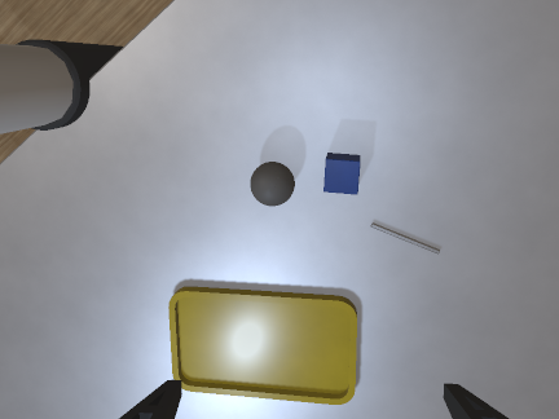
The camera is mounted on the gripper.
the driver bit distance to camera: 46 cm.
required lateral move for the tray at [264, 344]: Left.
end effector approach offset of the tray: 34 cm.
